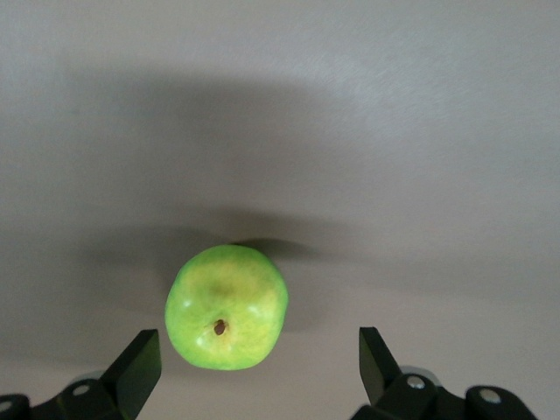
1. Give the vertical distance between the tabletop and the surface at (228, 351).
It's 67 millimetres up.
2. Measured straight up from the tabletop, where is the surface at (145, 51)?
It's 0 millimetres up.
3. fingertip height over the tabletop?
The drop is 101 millimetres.
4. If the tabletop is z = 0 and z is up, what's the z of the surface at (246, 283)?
It's 55 millimetres up.
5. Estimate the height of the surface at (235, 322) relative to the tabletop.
It's 65 millimetres up.
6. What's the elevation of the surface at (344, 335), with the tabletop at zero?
It's 0 millimetres up.
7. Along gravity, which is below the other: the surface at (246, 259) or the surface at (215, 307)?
It's the surface at (246, 259).
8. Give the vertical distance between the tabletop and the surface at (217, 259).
It's 44 millimetres up.
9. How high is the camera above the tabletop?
The camera is at 236 millimetres.
